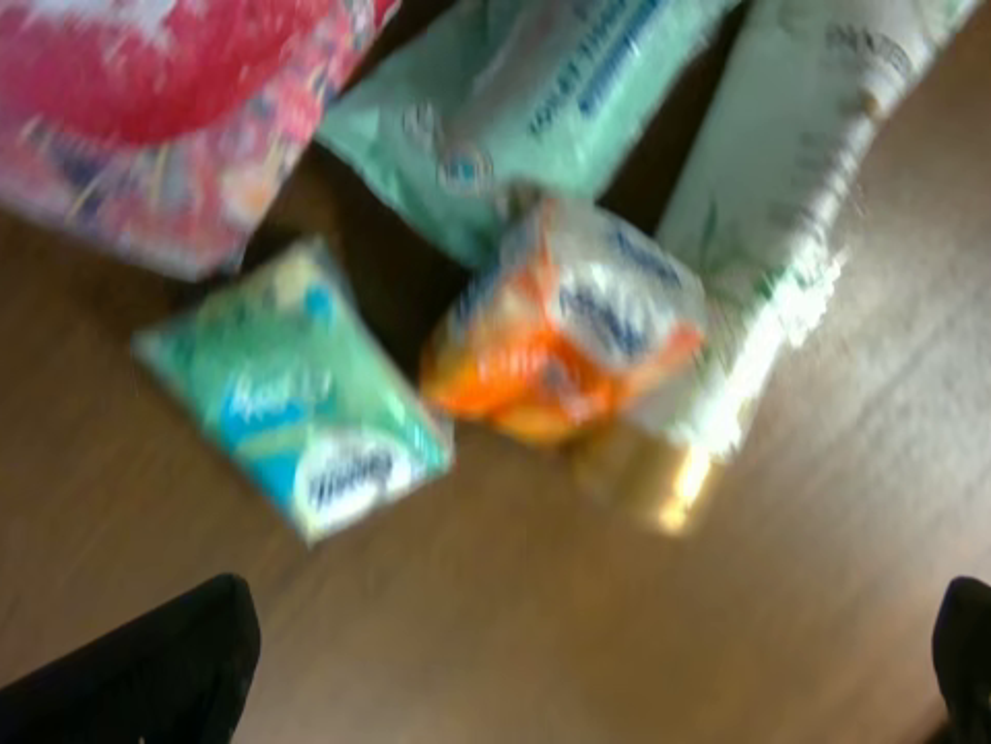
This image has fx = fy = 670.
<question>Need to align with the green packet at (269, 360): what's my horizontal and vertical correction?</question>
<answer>I'd say 8.3 cm left and 0.1 cm up.</answer>
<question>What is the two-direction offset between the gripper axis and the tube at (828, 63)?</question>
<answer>Go 6.5 cm right and 7.2 cm up.</answer>
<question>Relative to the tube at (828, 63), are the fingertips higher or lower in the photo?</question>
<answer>In the photo, the fingertips appear lower than the tube at (828, 63).</answer>
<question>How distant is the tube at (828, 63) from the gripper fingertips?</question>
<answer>Around 16.0 cm, I'd say.</answer>
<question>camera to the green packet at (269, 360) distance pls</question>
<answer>I'd estimate 17.4 cm.</answer>
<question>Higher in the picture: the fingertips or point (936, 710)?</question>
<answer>The fingertips are higher in the picture.</answer>
